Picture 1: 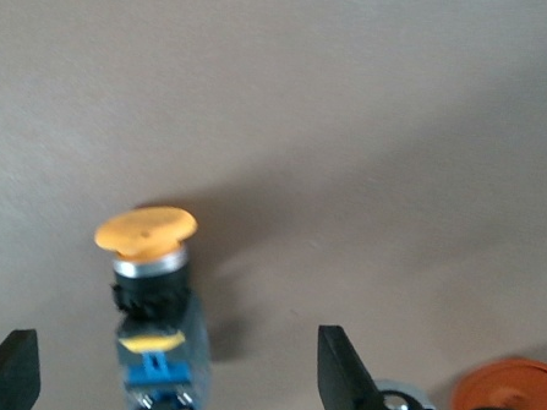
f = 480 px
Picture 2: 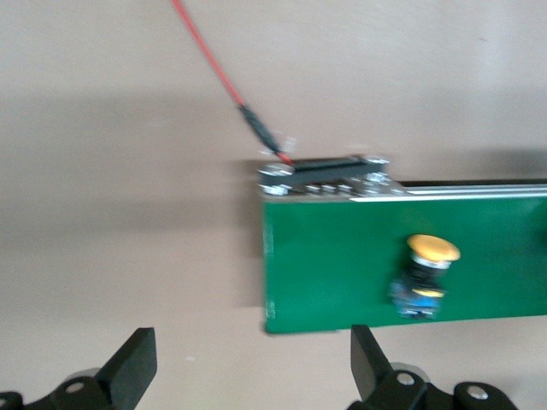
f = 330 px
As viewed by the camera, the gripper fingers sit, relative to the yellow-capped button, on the left.
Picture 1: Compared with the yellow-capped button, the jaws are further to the right in the image.
